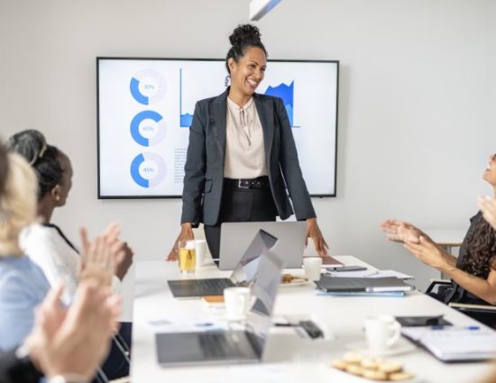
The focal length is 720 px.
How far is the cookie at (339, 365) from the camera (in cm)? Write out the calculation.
Edge pixels: (331, 365), (348, 365)
Actual size ≈ 4.1 cm
Apparent size = 348 − 331 = 17 px
Distance from the camera = focal length × actual size ÷ apparent size = 720 × 4.1 ÷ 17 = 173.6 cm
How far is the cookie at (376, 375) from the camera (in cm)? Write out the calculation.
Edge pixels: (362, 374), (387, 376)
Actual size ≈ 5.8 cm
Apparent size = √((387 − 362)² + (376 − 374)²) = 25 px
Distance from the camera = focal length × actual size ÷ apparent size = 720 × 5.8 ÷ 25 = 167.0 cm
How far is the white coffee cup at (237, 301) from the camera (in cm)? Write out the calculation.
Edge pixels: (237, 286), (237, 320)
Actual size ≈ 10.1 cm
Apparent size = 320 − 286 = 34 px
Distance from the camera = focal length × actual size ÷ apparent size = 720 × 10.1 ÷ 34 = 213.9 cm
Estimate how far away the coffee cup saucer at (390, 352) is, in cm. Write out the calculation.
Edge pixels: (347, 351), (415, 346)
Actual size ≈ 18.0 cm
Apparent size = √((415 − 347)² + (351 − 346)²) = 68 px
Distance from the camera = focal length × actual size ÷ apparent size = 720 × 18.0 ÷ 68 = 190.6 cm
